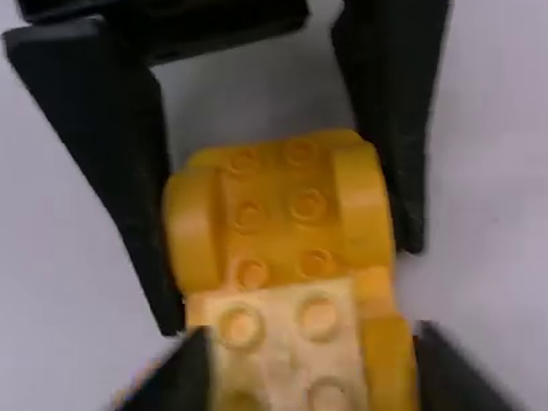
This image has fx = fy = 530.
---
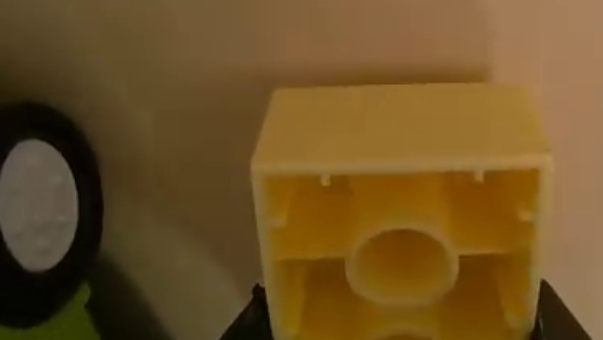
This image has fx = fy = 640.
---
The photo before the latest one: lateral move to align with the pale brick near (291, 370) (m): 0.005 left
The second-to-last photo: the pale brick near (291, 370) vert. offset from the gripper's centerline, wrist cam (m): 0.009 down
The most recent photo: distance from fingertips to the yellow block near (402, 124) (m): 0.035
